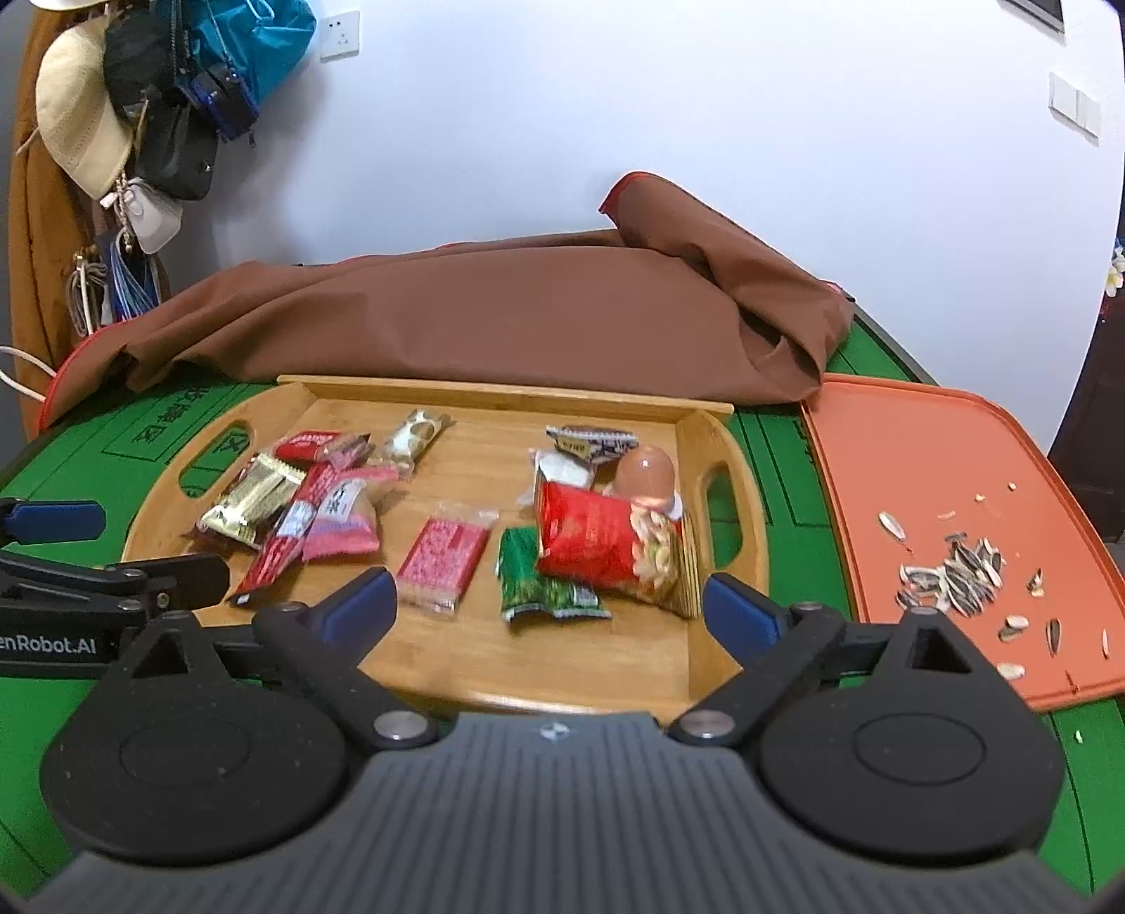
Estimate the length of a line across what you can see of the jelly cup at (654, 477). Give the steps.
Physical span ≈ 3.4 cm
Opposite edges: (617, 465), (675, 484)
Apparent span = sqrt((675 - 617)^2 + (484 - 465)^2) = 61 px
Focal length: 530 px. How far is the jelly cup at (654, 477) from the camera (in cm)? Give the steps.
Distance from the camera = focal length * physical span / apparent span = 530 * 3.4 / 61 = 29.5 cm
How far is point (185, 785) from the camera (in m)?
0.037
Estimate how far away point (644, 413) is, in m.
0.382
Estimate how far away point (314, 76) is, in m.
0.740
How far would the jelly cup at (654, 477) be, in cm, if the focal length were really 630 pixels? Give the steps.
Distance from the camera = focal length * physical span / apparent span = 630 * 3.4 / 61 = 35.1 cm
